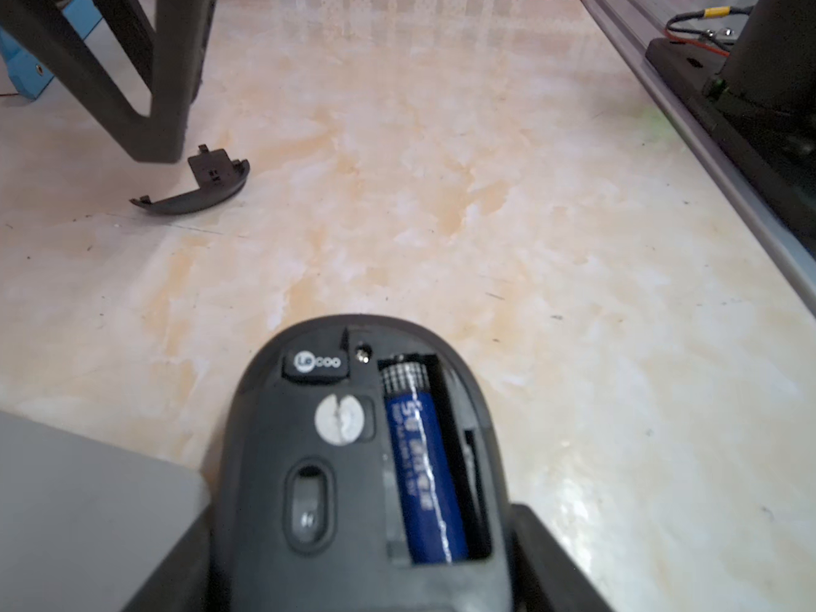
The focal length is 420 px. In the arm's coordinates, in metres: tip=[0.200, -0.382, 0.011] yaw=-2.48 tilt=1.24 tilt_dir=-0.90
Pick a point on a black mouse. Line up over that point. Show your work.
Black mouse: pixel (309, 583)
Spot straight below the gripper: (364, 531)
Offset right in the image: about -0.008 m
Offset up in the image: about -0.014 m
Image right, in the arm's axes = (cos(yaw), sin(yaw)) = (cos(-2.48), sin(-2.48)) = (-0.789, -0.614)
Image up, in the arm's axes = (-sin(yaw), cos(yaw)) = (0.614, -0.789)
Move = offset right * image right + offset up * image up = -0.008 * (-0.789, -0.614) + (-0.014) * (0.614, -0.789) = (-0.002, 0.016) m
New position = tip + move = (0.200, -0.382) + (-0.002, 0.016) = (0.198, -0.366) m
Distance to move = sqrt((-0.002)^2 + 0.016^2) = 0.016 m
Lined up already (within 0.02 m)? 0.016 < 0.02, so yes
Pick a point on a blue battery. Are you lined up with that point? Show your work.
Blue battery: pixel (424, 475)
Spot straight below the gripper: (364, 531)
Offset right in the image: about 0.012 m
Offset up in the image: about 0.003 m
Image right, in the arm's axes = (cos(yaw), sin(yaw)) = (cos(-2.48), sin(-2.48)) = (-0.789, -0.614)
Image up, in the arm's axes = (-sin(yaw), cos(yaw)) = (0.614, -0.789)
Move = offset right * image right + offset up * image up = 0.012 * (-0.789, -0.614) + 0.003 * (0.614, -0.789) = (-0.008, -0.010) m
New position = tip + move = (0.200, -0.382) + (-0.008, -0.010) = (0.192, -0.392) m
Distance to move = sqrt((-0.008)^2 + (-0.010)^2) = 0.013 m
Lined up (within 0.02 m)? 0.013 < 0.02, so yes
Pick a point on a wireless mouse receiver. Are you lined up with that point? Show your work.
Wireless mouse receiver: pixel (319, 363)
Spot straight below the gripper: (364, 531)
Offset right in the image: about -0.009 m
Offset up in the image: about 0.023 m
Image right, in the arm's axes = (cos(yaw), sin(yaw)) = (cos(-2.48), sin(-2.48)) = (-0.789, -0.614)
Image up, in the arm's axes = (-sin(yaw), cos(yaw)) = (0.614, -0.789)
Move = offset right * image right + offset up * image up = -0.009 * (-0.789, -0.614) + 0.023 * (0.614, -0.789) = (0.021, -0.013) m
New position = tip + move = (0.200, -0.382) + (0.021, -0.013) = (0.221, -0.395) m
Distance to move = sqrt(0.021^2 + (-0.013)^2) = 0.025 m
Lined up (within 0.02 m)? 0.025 >= 0.02, so no
